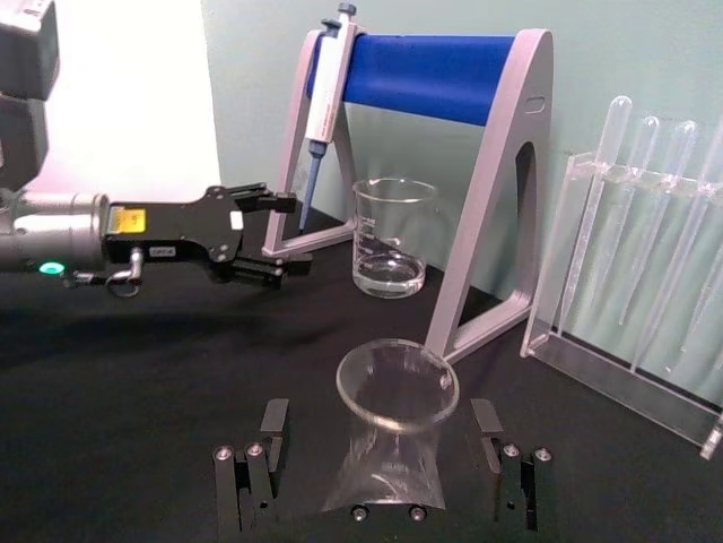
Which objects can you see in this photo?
A robot arm with a gripper, a pipette on a blue and grey stand, a beaker, another clear glass vessel, and test tubes in a rack.
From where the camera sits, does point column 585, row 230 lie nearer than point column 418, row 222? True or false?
true
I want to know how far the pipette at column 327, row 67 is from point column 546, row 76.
22.1 cm
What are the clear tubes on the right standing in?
A clear rack
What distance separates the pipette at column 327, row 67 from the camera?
45.7 cm
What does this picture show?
A gripper is positioned around a clear glass vessel on a black surface, with another robot arm and some lab equipment nearby.
